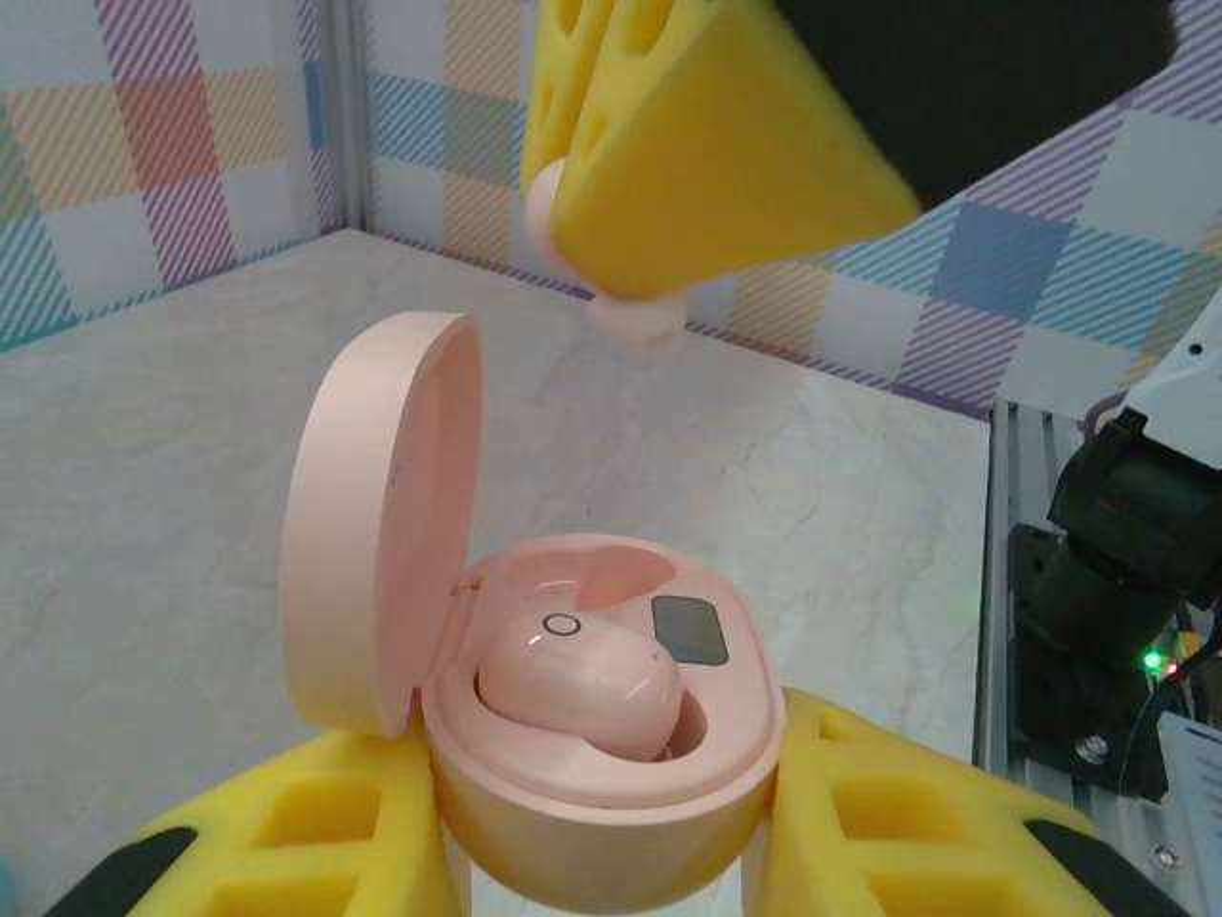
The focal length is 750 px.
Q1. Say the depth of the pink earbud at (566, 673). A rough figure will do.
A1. 7 cm

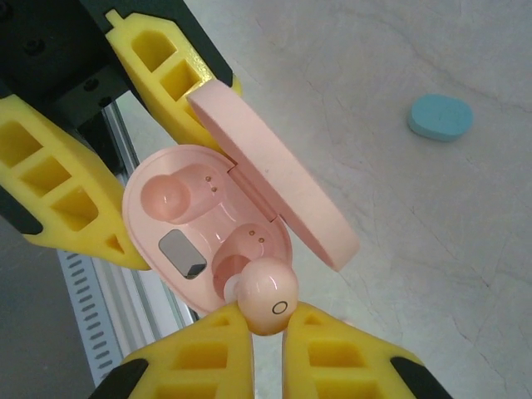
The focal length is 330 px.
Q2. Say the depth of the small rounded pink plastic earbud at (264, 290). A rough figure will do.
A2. 8 cm

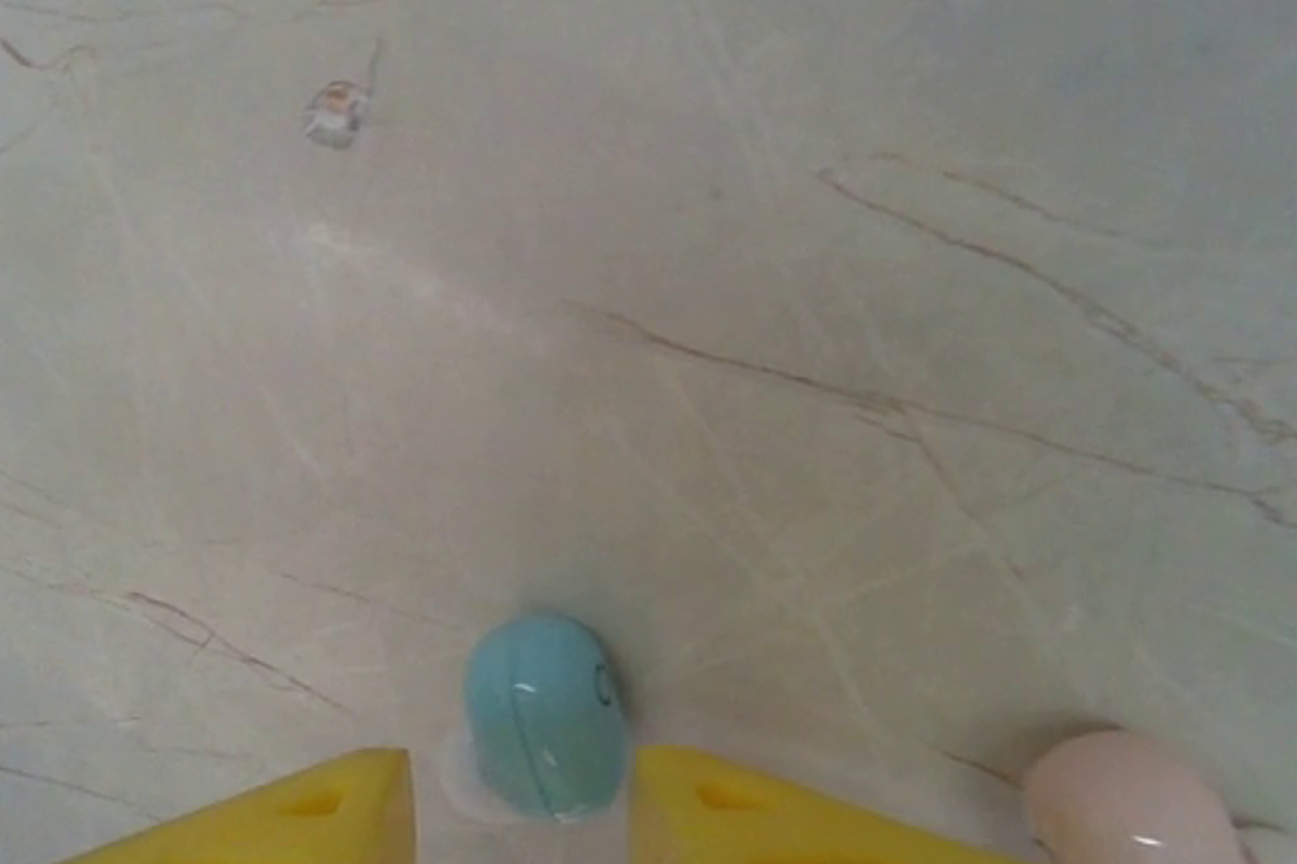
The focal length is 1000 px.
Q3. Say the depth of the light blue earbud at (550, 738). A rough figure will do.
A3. 10 cm

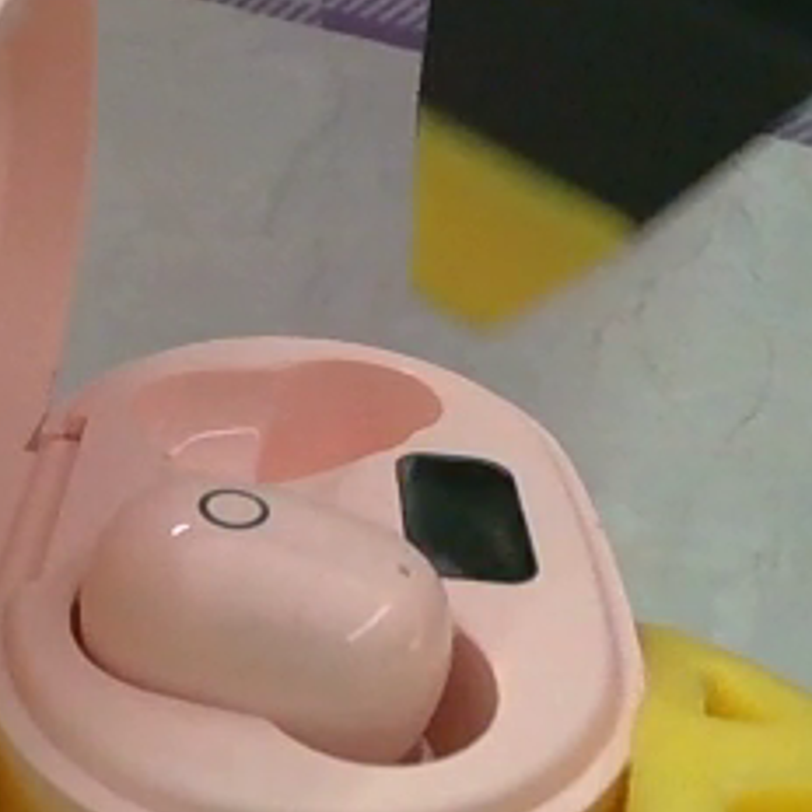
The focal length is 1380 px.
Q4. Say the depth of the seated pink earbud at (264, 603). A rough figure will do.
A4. 7 cm

